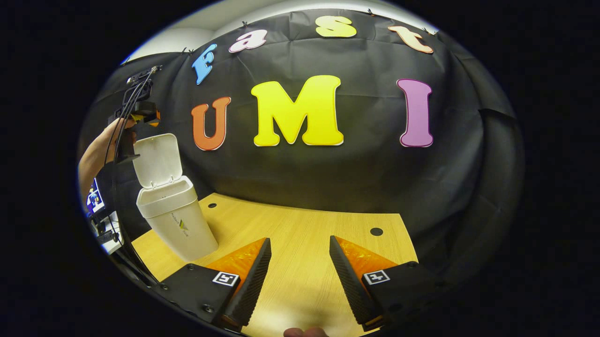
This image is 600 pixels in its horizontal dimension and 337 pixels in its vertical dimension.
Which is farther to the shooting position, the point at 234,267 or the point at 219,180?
the point at 219,180

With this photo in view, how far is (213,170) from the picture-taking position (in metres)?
0.715

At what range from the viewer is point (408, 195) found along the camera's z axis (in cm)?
52.0

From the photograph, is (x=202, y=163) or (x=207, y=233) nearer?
(x=207, y=233)

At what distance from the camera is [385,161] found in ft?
1.592

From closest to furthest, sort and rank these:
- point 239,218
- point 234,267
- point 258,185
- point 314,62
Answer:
point 234,267
point 314,62
point 239,218
point 258,185

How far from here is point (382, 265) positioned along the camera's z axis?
0.077 m

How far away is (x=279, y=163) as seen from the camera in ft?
1.995

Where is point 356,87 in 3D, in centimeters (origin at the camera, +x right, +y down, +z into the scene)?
(19.2, -33.6, 41.2)

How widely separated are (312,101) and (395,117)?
30.0cm

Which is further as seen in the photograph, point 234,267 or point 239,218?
point 239,218

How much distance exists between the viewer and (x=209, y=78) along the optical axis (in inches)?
20.62

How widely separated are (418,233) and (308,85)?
3.172 feet

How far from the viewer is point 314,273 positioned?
0.345 m

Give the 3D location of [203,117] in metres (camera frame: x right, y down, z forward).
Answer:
(-0.502, -0.329, 0.609)

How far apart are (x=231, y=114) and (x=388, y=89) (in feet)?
2.147

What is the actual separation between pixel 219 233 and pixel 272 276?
308 mm

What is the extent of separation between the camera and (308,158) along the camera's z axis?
0.563 meters

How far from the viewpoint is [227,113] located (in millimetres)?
584

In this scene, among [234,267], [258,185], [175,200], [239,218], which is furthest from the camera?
[258,185]

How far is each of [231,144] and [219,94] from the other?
12.06 inches

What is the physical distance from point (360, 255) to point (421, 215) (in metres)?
0.711

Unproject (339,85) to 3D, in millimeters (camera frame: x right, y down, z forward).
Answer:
(136, -344, 426)
